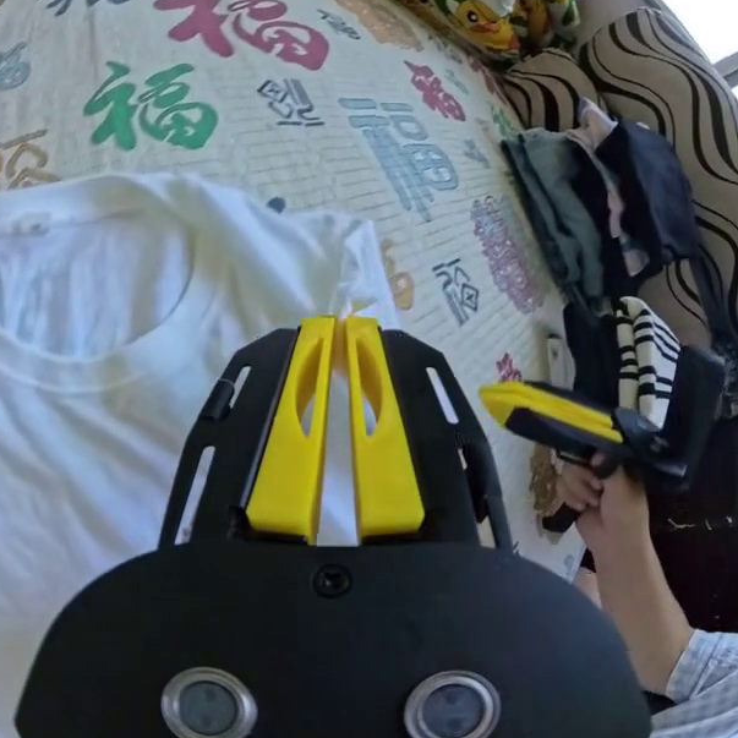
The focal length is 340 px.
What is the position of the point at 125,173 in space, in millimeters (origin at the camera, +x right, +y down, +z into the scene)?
(-182, -140, 186)

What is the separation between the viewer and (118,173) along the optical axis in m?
0.180

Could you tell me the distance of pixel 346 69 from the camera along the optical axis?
34.7 centimetres

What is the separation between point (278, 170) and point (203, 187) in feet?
0.265

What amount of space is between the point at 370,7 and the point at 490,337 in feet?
2.246

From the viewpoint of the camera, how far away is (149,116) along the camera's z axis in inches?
7.75

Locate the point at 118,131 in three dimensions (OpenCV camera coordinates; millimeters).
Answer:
(-201, -182, 182)

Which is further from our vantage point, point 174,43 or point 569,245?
point 569,245

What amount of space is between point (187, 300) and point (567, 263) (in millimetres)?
587

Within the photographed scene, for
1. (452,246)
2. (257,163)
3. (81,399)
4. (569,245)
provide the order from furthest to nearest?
(569,245)
(452,246)
(257,163)
(81,399)

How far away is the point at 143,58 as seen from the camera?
0.625 ft

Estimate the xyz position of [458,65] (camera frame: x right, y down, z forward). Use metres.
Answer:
(0.228, -0.691, 0.581)

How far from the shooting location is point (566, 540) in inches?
18.38

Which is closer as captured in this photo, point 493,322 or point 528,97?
point 493,322

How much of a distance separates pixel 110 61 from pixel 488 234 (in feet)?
1.657

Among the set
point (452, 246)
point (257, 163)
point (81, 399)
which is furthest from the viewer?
point (452, 246)

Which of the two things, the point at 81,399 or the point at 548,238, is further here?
the point at 548,238

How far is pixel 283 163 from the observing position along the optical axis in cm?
27.0

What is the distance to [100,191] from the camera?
0.177 metres

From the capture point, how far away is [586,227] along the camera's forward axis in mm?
526

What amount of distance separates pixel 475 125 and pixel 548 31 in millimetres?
642

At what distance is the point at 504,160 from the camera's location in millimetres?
560

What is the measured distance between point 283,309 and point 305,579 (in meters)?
0.214
